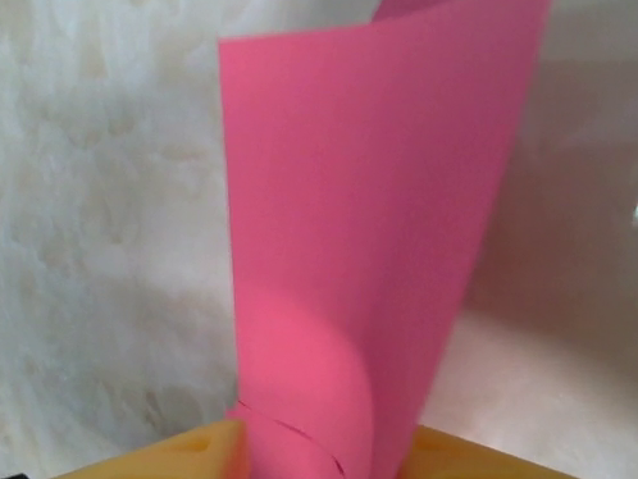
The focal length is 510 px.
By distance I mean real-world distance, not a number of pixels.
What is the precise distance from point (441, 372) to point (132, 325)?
0.139 metres

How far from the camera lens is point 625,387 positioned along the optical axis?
0.096 meters

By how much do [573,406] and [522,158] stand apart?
0.171 ft

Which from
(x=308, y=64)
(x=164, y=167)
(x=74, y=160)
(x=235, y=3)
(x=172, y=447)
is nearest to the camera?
(x=172, y=447)

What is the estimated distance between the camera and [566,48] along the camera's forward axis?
3.74 inches

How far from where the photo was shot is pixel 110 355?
0.737 feet

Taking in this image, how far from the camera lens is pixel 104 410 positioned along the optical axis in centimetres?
23.8

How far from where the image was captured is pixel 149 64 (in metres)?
0.175

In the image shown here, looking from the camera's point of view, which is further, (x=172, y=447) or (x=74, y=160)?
(x=74, y=160)

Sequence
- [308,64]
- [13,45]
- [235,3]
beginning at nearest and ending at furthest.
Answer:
[308,64] → [235,3] → [13,45]

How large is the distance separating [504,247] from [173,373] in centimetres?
13.9

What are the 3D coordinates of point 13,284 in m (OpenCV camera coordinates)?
(-0.177, 0.026, 0.286)

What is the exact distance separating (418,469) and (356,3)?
0.337ft

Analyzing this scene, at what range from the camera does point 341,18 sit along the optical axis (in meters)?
0.124

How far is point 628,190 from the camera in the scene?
0.092 meters

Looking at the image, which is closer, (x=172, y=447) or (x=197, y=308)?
(x=172, y=447)

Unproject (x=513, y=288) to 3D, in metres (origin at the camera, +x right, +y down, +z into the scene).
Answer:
(0.041, 0.011, 0.107)

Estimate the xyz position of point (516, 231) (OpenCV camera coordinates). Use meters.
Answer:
(0.041, -0.002, 0.105)

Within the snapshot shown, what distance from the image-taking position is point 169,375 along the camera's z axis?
0.645 feet

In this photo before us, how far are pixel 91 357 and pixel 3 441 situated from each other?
7.04 inches

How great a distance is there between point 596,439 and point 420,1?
0.099 metres

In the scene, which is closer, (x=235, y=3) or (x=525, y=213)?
(x=525, y=213)

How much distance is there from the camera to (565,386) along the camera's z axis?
10.3 cm
